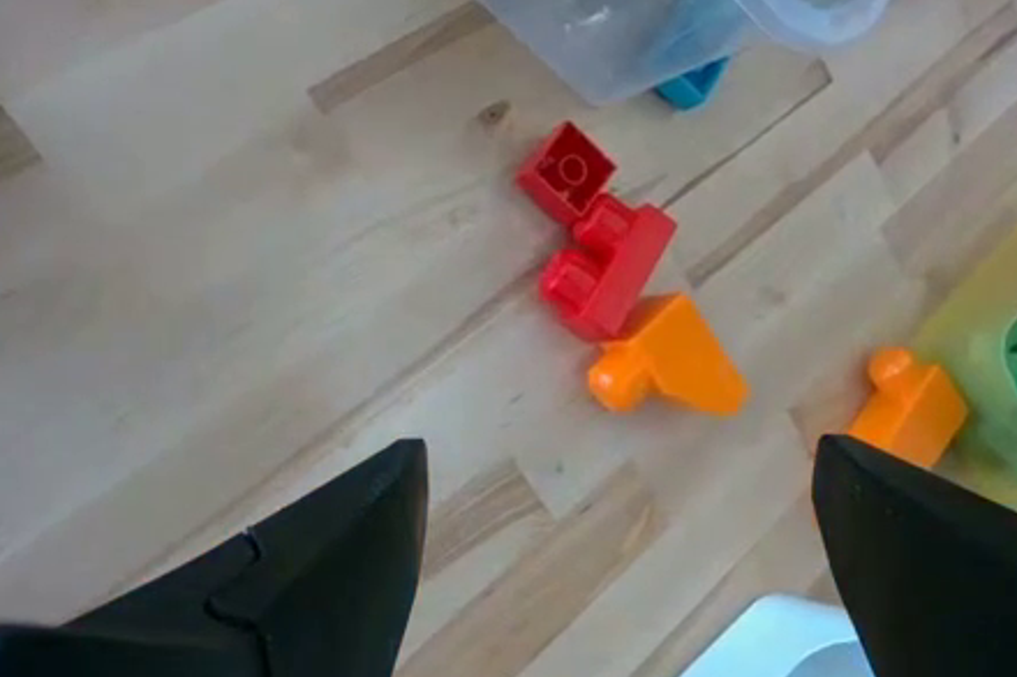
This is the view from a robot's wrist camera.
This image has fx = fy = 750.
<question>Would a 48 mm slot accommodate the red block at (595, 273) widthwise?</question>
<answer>Yes.</answer>
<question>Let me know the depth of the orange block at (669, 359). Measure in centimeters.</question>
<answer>34.2 cm.</answer>
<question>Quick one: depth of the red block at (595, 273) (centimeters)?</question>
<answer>33.5 cm.</answer>
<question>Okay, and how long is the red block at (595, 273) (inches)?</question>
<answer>2.3 in.</answer>
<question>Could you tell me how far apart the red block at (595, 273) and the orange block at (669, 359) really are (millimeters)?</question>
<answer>52 mm.</answer>
